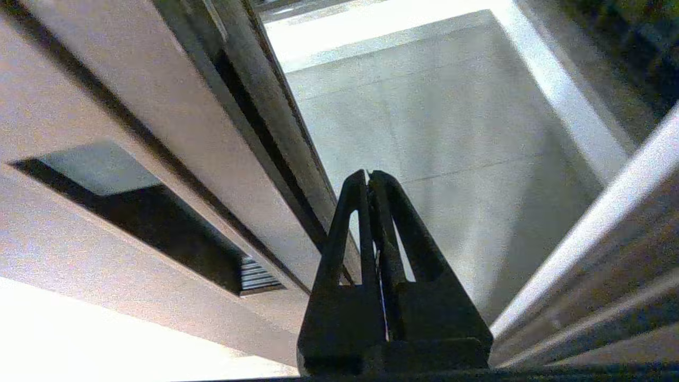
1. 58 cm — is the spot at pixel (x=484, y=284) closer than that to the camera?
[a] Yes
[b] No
b
